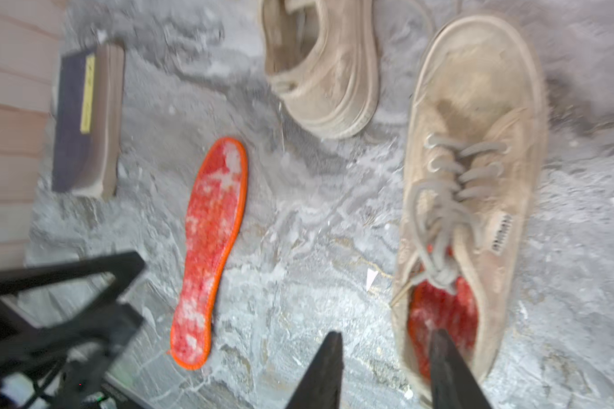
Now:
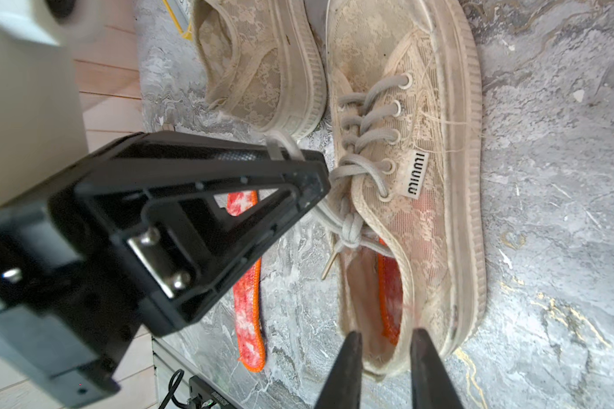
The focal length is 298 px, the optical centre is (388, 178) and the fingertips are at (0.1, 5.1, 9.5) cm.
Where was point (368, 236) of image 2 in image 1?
[456, 282]
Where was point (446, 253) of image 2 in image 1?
[502, 305]
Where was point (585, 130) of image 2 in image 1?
out of view
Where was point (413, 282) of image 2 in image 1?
[484, 330]
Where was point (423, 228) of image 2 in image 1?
[496, 282]
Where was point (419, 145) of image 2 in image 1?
[508, 209]
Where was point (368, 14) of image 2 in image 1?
[476, 69]
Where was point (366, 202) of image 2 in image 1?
[465, 252]
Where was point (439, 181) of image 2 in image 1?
[513, 243]
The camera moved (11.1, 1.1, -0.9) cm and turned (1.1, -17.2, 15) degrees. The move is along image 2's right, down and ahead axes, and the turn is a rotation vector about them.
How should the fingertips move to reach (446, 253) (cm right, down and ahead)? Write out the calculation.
Same point in image 1: (502, 305)
Lens distortion: small
Corrected for the turn = (502, 305) rotated by (-1.1, 17.2, -15) degrees = (662, 284)
Parallax in x = 662 - 446 = 216 px
Pixels from centre = 662 - 388 = 274 px
Depth = (focal length * move right - pixels from centre * move ahead) / parallax = (298 * 11.1 - 274 * (-0.9)) / 216 = (3307.8 - (-246.6)) / 216 = 3554.4 / 216 = 16.5 cm
Right of the camera ~ 3.2 cm
Down from the camera ~ 3.9 cm
Offset = (right, down, depth) - fingertips = (3.2, 3.9, 16.5) - (0.1, 5.1, 9.5) = (3.1, -1.2, 7.0) cm
Between the fingers? no
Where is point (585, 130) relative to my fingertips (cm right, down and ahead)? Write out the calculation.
Same point in image 1: out of view, so can't triangulate
Depth ~ 16.3 cm
Right of the camera ~ 10.8 cm
Down from the camera ~ -2.4 cm
Offset = (right, down, depth) - fingertips = (10.8, -2.4, 16.3) - (0.1, 5.1, 9.5) = (10.7, -7.5, 6.8) cm
Between the fingers? no
